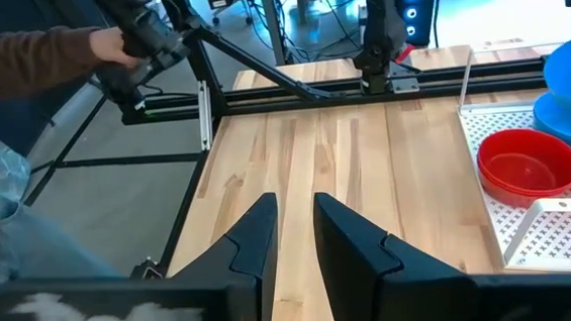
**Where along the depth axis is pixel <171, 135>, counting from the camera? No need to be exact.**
It's 2.13 m away.

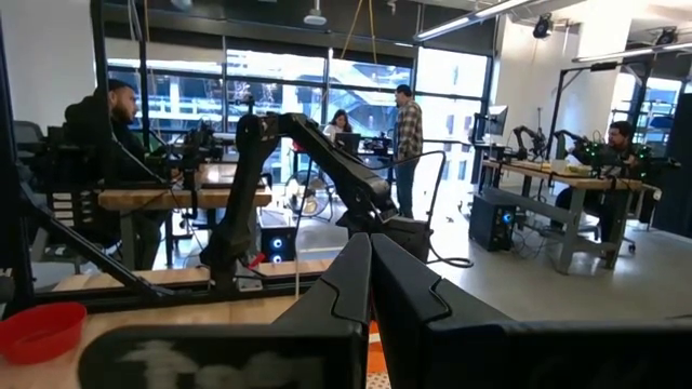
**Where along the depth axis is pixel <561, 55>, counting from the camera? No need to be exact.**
It's 4.98 m away.

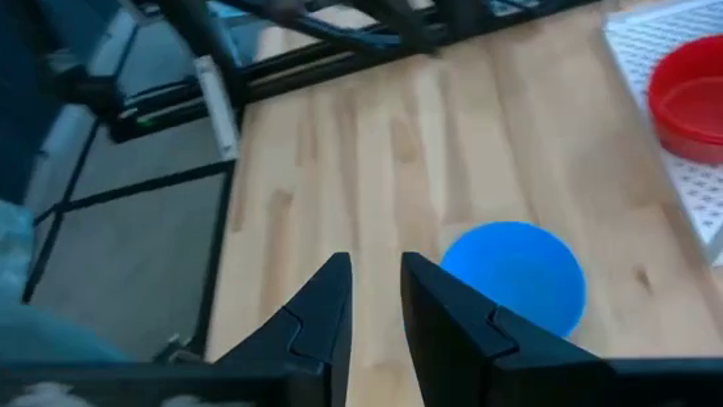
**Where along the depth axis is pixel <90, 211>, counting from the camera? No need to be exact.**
It's 2.03 m away.

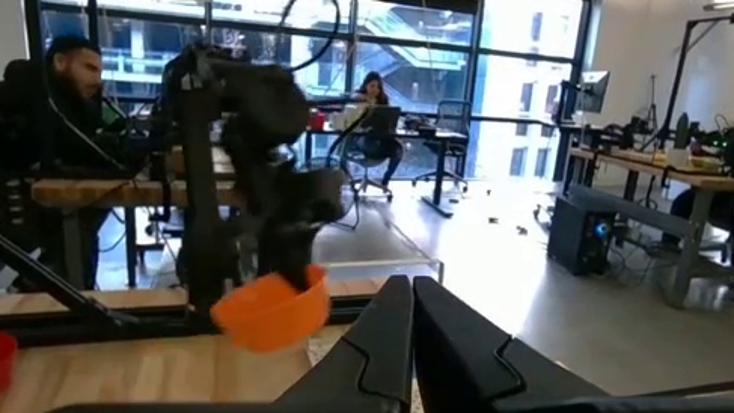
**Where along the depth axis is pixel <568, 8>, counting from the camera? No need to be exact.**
It's 5.11 m away.

